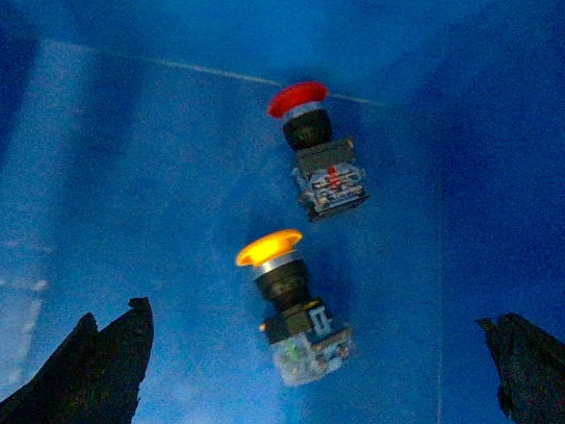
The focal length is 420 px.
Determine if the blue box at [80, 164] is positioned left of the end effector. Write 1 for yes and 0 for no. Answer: 1
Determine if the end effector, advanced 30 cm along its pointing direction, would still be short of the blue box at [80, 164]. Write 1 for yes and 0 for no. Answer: 0
